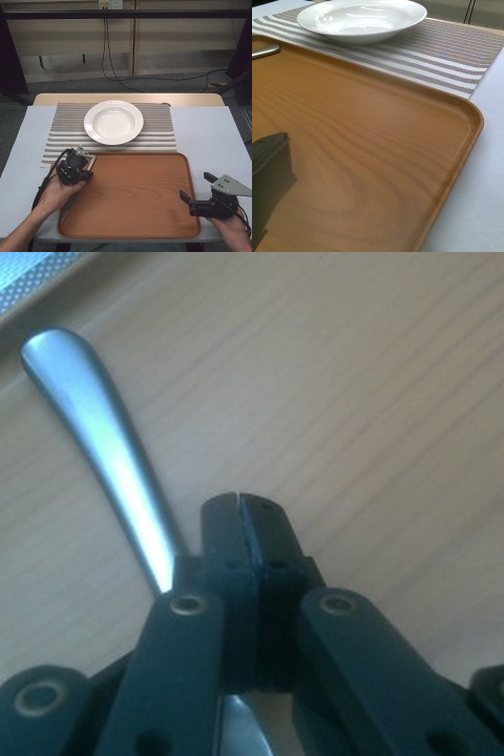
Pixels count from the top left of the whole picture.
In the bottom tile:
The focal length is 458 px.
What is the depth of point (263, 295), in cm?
13.2
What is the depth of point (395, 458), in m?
0.121
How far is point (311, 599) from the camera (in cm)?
7.2
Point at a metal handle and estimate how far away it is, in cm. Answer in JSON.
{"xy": [95, 431], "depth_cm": 11.8}
